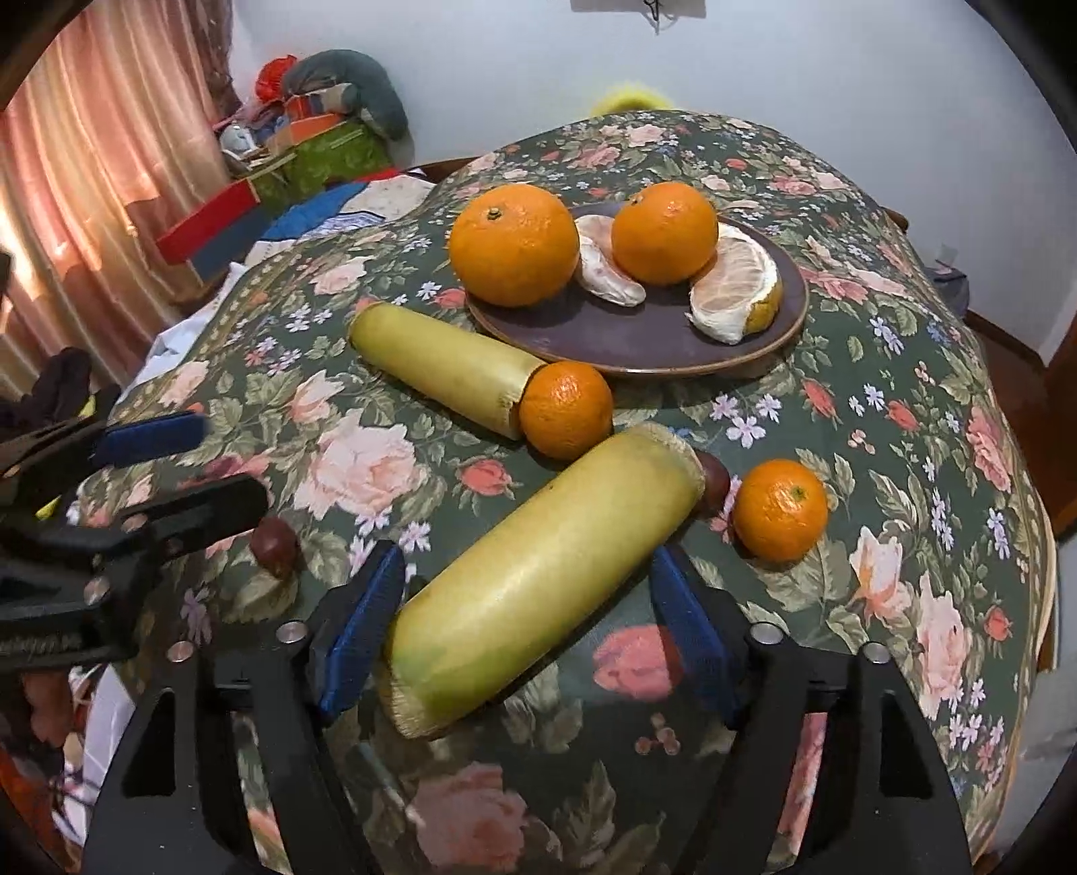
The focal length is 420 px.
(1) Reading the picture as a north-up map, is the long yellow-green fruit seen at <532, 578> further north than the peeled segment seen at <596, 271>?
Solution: no
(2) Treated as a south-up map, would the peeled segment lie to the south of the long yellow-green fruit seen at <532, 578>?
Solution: yes
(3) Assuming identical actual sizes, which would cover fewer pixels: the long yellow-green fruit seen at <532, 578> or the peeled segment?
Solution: the peeled segment
